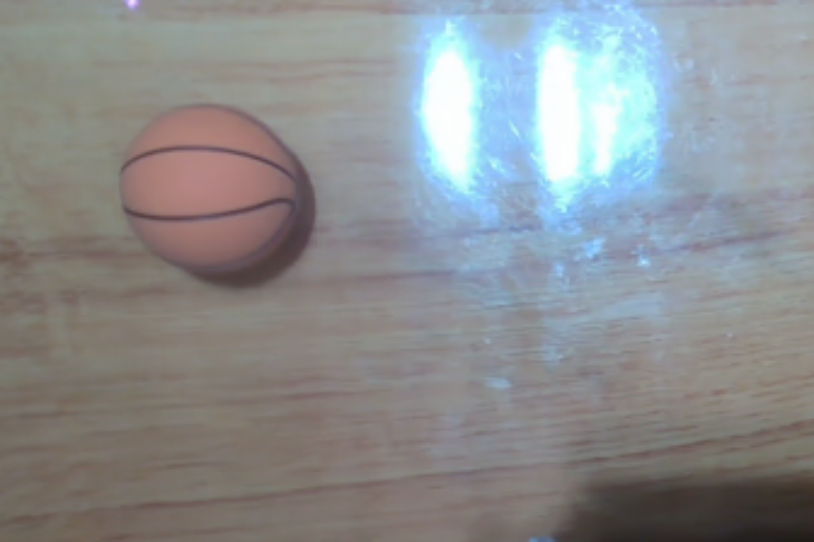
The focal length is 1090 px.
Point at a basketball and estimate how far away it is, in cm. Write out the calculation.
Location: (209, 173)
Endpoints: (210, 105), (210, 272)
Size in the image = 272 - 105 = 167 px
Physical size ≈ 5.7 cm
Distance = focal length · physical size / size in the image = 1090 · 5.7 / 167 = 37.2 cm
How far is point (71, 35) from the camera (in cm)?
42.5
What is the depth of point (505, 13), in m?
0.424
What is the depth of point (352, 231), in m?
0.427
